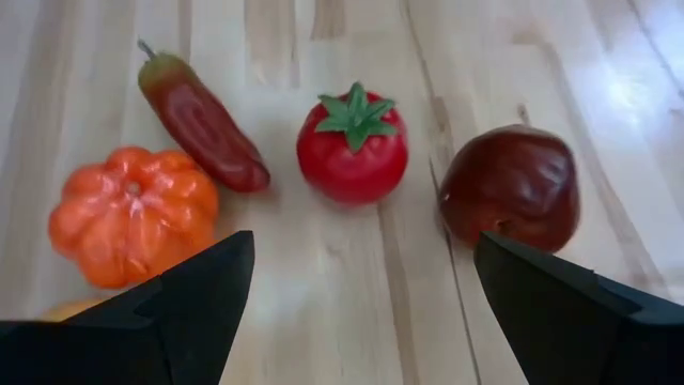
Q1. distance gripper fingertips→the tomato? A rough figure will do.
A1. 8 centimetres

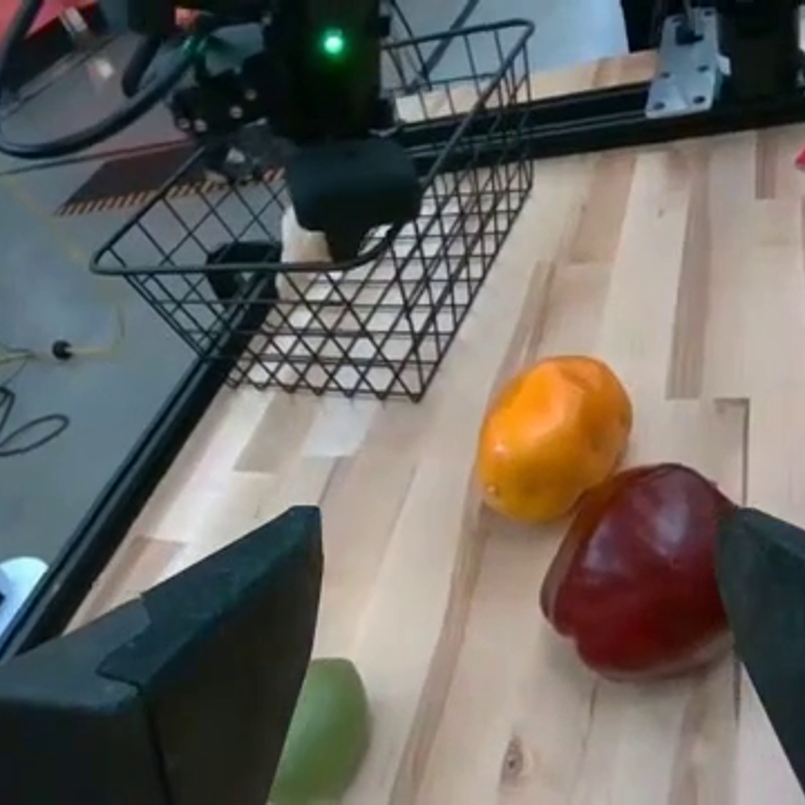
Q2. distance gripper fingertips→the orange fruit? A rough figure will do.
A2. 22 centimetres

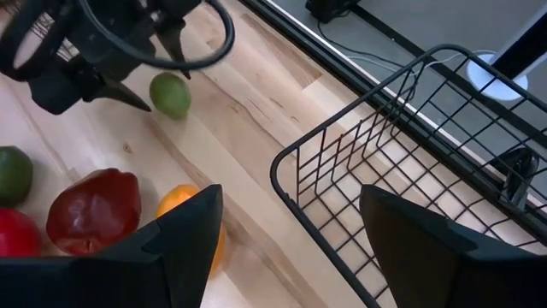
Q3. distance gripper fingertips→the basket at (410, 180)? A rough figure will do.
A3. 27 centimetres

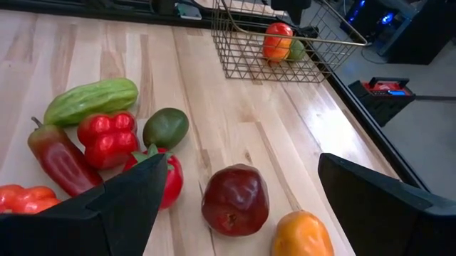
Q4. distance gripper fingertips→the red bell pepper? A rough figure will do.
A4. 19 centimetres

